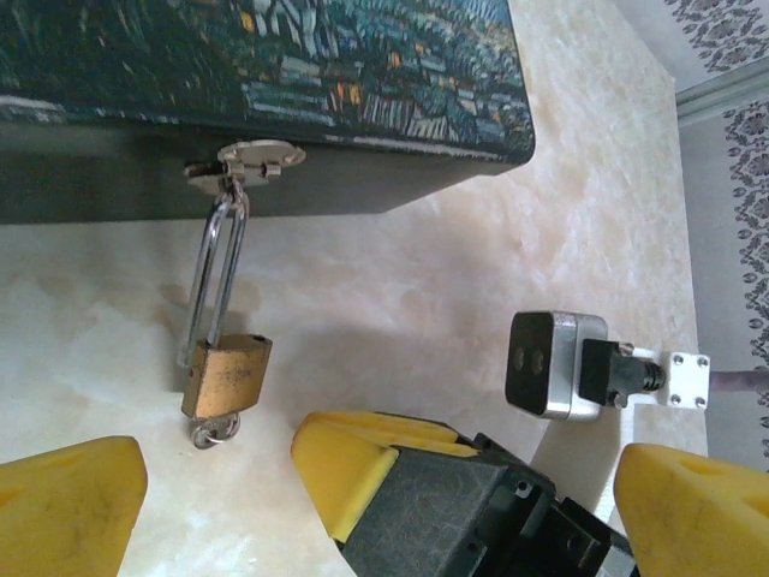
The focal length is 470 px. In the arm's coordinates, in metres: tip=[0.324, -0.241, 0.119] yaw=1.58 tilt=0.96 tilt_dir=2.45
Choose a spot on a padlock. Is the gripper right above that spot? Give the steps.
Padlock: pixel (226, 375)
Where the gripper would land: (181, 434)
Offset right in the picture ≈ 0.004 m
Offset up in the picture ≈ 0.020 m
Picture right, in the arm's axes = (cos(yaw), sin(yaw)) = (cos(1.58), sin(1.58)) = (-0.009, 1.000)
Picture up, in the arm's axes = (-sin(yaw), cos(yaw)) = (-1.000, -0.009)
Move = offset right * picture right + offset up * picture up = 0.004 * (-0.009, 1.000) + 0.020 * (-1.000, -0.009) = (-0.020, 0.004) m
Goal = tip + move = (0.324, -0.241) + (-0.020, 0.004) = (0.304, -0.237) m
Distance to move = sqrt((-0.020)^2 + 0.004^2) = 0.02040 m
Lined up (within 0.02 m)? 0.02040 >= 0.02, so no
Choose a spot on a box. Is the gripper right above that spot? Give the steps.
Box: pixel (300, 72)
Where the gripper would land: (181, 434)
Offset right in the picture ≈ -0.013 m, after correcting for the viewing angle (in raw pixels, the point is right of the landing spot)
Offset up in the picture ≈ 0.091 m
Picture right, in the arm's axes = (cos(yaw), sin(yaw)) = (cos(1.58), sin(1.58)) = (-0.009, 1.000)
Picture up, in the arm's axes = (-sin(yaw), cos(yaw)) = (-1.000, -0.009)
Move = offset right * picture right + offset up * picture up = -0.013 * (-0.009, 1.000) + 0.091 * (-1.000, -0.009) = (-0.091, -0.014) m
Goal = tip + move = (0.324, -0.241) + (-0.091, -0.014) = (0.233, -0.255) m
Distance to move = sqrt((-0.091)^2 + (-0.014)^2) = 0.092 m
Lined up (within 0.02 m)? 0.092 >= 0.02, so no
